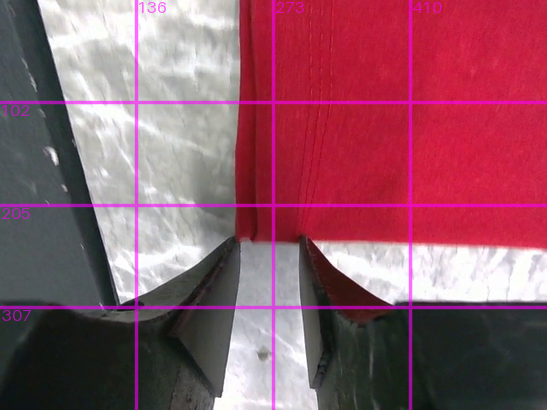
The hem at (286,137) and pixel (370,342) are 0.091 m apart.
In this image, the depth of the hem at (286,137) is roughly 0.125 m.
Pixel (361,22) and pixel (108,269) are 0.145 m apart.
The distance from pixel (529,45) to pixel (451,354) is 0.129 m.
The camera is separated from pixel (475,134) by 0.129 m.
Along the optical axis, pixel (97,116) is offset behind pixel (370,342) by 0.072 m.
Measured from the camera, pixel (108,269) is 0.153 m away.
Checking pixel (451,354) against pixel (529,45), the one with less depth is pixel (451,354).
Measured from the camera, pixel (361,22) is 0.107 m away.
